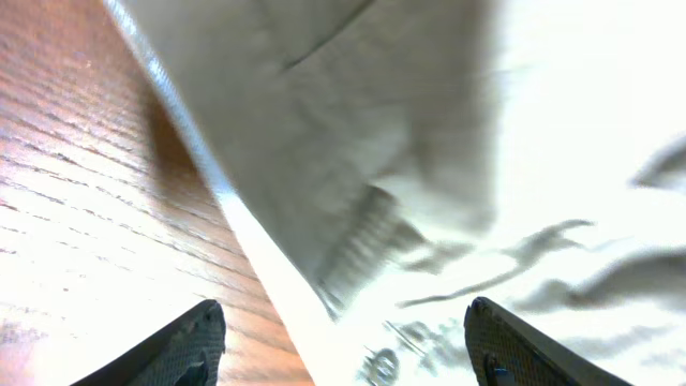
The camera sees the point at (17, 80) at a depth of 10.1 centimetres.
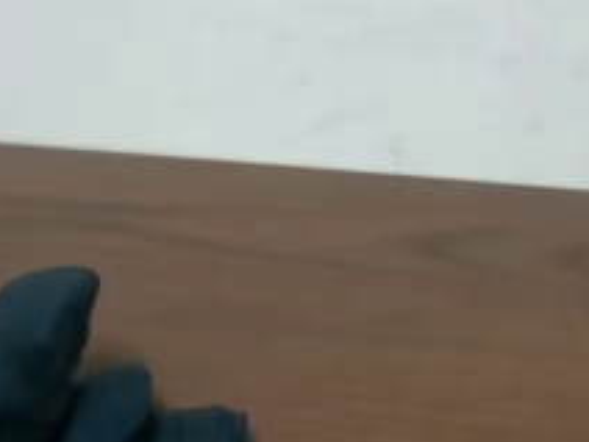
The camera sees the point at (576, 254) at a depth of 50.9 centimetres.
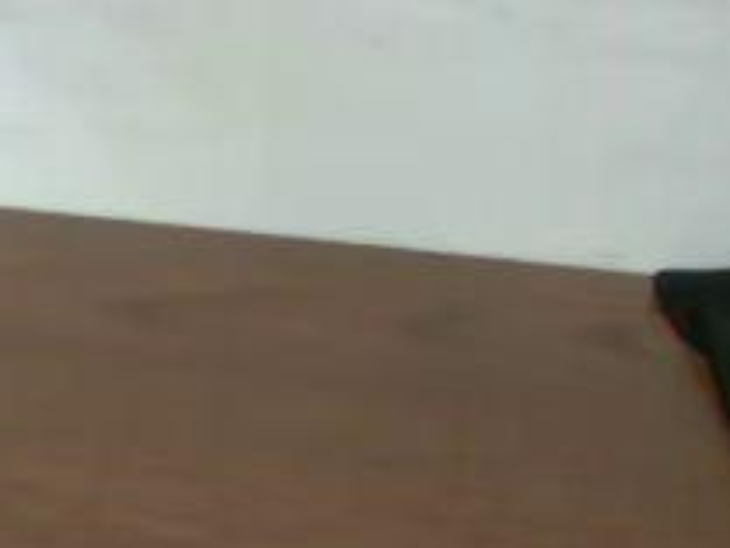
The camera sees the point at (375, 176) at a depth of 58.5 centimetres.
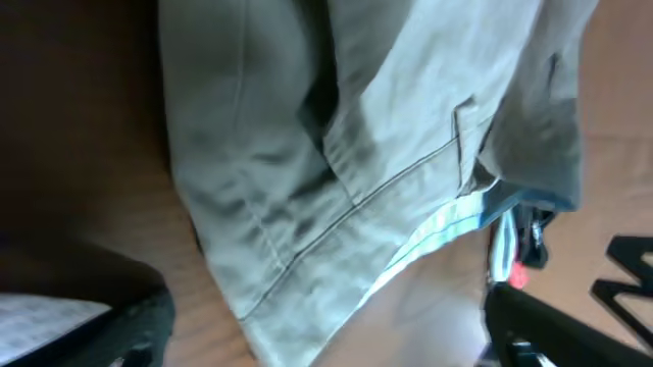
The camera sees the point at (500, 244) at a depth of 43.2 centimetres.
